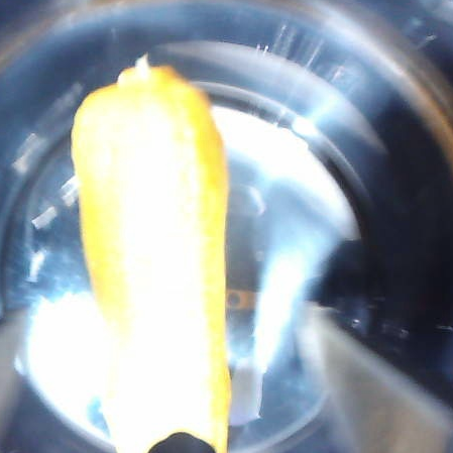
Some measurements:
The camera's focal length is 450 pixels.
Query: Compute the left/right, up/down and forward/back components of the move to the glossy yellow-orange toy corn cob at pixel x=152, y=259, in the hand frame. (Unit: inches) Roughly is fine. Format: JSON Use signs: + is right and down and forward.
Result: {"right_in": 0, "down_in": -1, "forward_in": -1}
